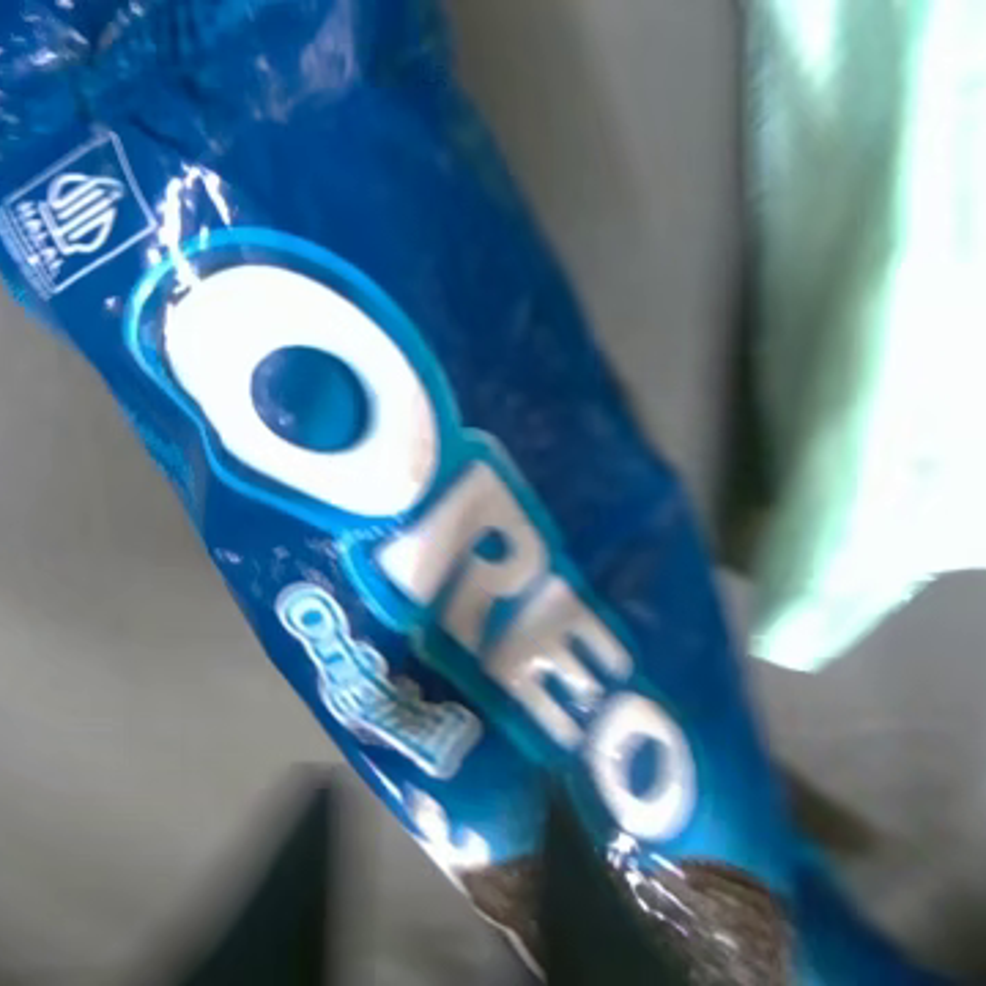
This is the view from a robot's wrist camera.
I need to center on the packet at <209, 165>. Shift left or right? Left, judging by the image.
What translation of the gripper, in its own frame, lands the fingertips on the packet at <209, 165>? Go 1.6 cm to the left, 6.5 cm up and 0.6 cm forward.
